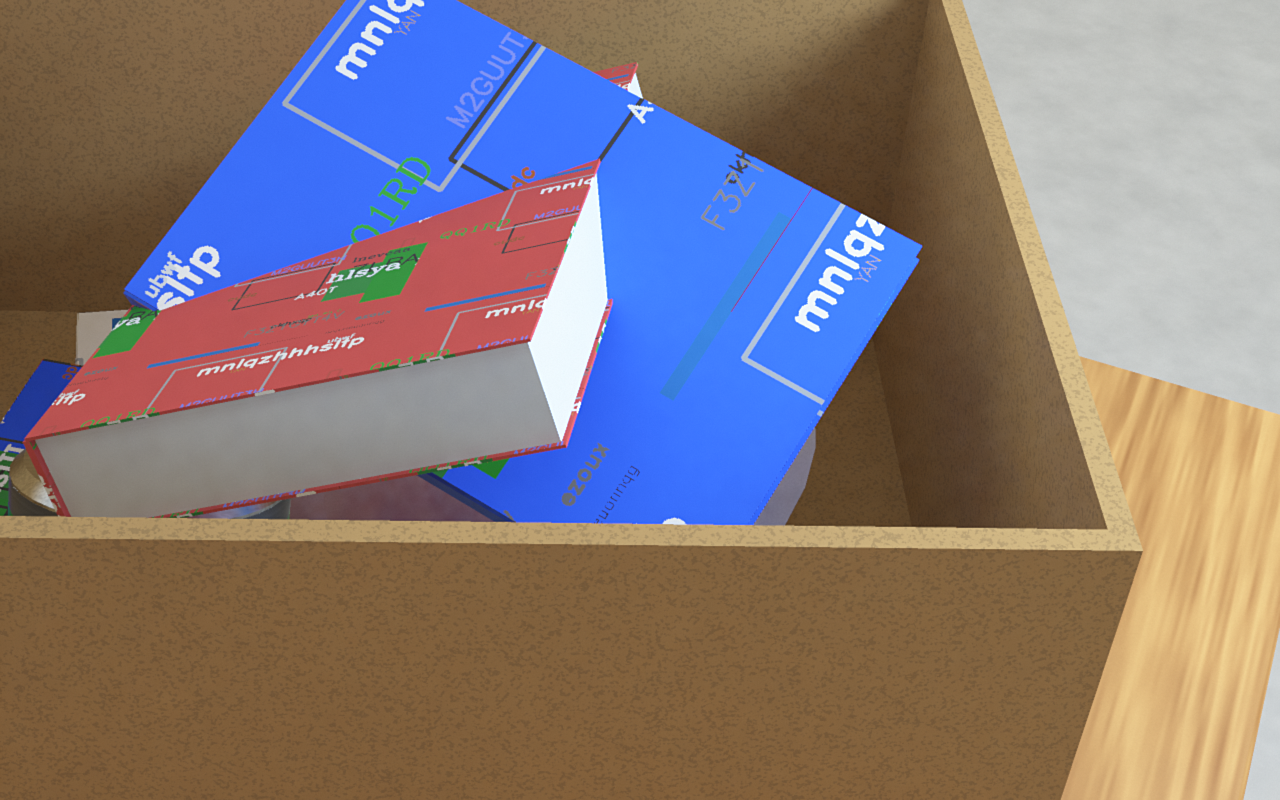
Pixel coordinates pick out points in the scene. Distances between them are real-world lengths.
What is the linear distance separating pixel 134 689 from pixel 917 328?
33.8 cm

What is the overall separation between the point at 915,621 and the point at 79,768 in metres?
0.231

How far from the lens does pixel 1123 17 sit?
2351mm

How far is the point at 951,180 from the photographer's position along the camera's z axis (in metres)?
0.681

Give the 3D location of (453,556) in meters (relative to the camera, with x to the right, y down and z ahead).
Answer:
(-0.046, 0.039, 0.486)

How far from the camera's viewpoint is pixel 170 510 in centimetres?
54.5

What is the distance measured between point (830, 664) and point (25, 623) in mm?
208

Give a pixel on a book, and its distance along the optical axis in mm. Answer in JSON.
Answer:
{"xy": [682, 243], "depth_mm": 599}

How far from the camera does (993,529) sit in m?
0.498

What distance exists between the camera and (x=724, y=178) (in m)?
0.606

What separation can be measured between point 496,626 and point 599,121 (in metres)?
0.185

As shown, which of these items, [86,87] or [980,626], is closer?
[980,626]

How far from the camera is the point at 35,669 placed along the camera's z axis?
50.7 cm

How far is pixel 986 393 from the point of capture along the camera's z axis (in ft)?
2.057

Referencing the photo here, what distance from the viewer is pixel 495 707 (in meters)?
0.525

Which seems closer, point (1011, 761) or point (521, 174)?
point (1011, 761)

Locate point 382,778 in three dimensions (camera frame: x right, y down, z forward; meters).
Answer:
(-0.072, 0.105, 0.543)

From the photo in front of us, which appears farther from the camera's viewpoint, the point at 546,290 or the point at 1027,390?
the point at 1027,390
